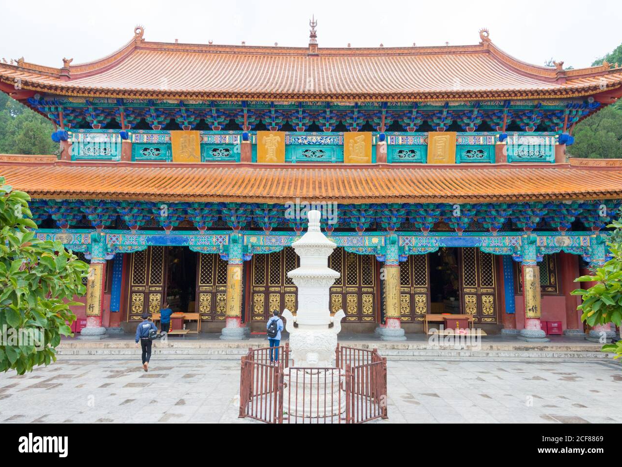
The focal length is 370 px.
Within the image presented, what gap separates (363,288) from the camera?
11.9 meters

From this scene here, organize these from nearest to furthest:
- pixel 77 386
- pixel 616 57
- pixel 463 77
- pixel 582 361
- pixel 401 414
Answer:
pixel 401 414 → pixel 77 386 → pixel 582 361 → pixel 463 77 → pixel 616 57

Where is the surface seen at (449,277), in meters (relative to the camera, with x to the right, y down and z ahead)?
(4.65, 1.48, 12.34)

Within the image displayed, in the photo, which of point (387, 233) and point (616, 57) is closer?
point (387, 233)

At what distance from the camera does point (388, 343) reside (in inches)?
383

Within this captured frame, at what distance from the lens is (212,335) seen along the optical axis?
11055 mm

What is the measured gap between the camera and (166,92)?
11126mm

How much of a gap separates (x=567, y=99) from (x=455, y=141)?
3.51 m

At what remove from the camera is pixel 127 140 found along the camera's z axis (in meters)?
12.0

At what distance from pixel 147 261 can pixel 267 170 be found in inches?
194

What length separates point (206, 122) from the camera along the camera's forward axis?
12.4 metres

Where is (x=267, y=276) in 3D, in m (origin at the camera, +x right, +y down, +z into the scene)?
(-1.40, 1.39, 11.91)

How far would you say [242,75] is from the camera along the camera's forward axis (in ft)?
49.5

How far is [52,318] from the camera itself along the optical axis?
333 cm

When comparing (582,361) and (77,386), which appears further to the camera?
(582,361)

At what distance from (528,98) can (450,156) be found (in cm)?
277

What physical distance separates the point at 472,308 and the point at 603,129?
25.3 meters

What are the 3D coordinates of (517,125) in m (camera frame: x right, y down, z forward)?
(6.90, -3.61, 12.22)

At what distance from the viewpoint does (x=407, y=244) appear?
418 inches

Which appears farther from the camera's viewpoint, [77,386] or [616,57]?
[616,57]

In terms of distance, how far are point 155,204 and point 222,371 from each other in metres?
5.09

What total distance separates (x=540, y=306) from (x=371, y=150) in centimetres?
699

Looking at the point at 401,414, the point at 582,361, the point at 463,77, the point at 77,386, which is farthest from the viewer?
the point at 463,77
